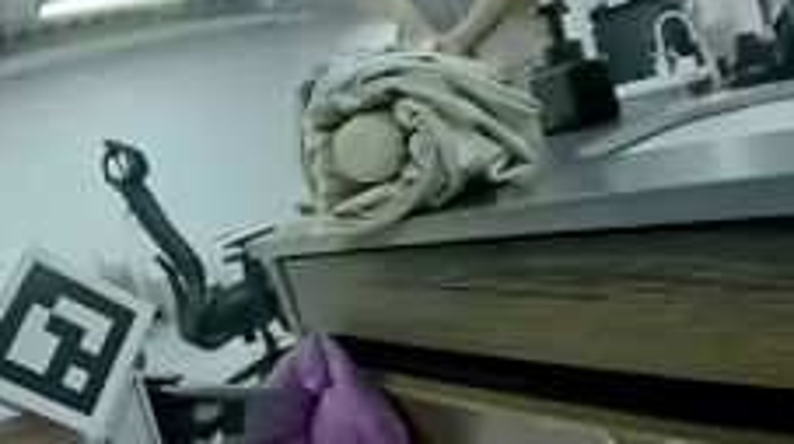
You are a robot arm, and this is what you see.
Figure out the length of the cloth near <463, 131>. Round it. 4 in
Quick one: is the cloth near <463, 131> under 5 in wide? (yes/no) Yes
Depth estimate for the cloth near <463, 131>, please. Round it. 8 in
